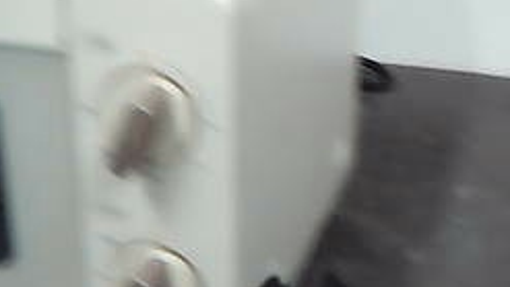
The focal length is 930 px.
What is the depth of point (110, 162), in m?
0.32
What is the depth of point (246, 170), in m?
0.34
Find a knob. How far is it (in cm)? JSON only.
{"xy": [149, 114], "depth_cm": 31.6}
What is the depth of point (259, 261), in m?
0.38
